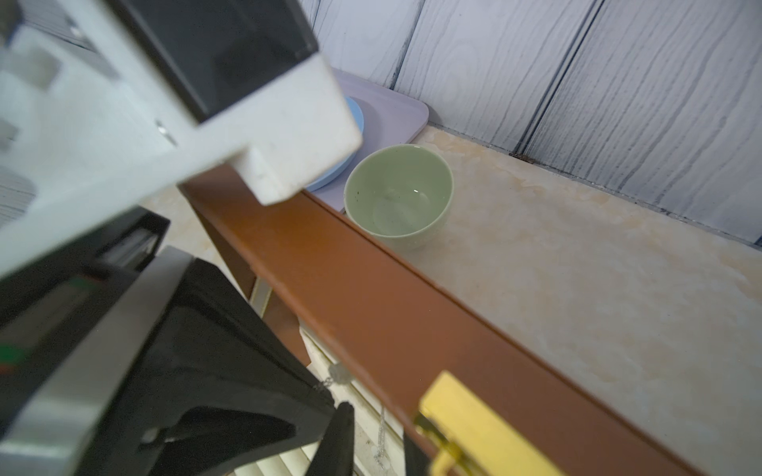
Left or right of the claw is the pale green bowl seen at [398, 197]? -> Should be right.
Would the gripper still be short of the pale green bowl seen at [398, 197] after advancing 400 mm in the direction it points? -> No
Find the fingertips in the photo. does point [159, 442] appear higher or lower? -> Point [159, 442] is lower in the photo.
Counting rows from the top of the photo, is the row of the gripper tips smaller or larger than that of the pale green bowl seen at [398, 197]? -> The row number is larger for the gripper tips.
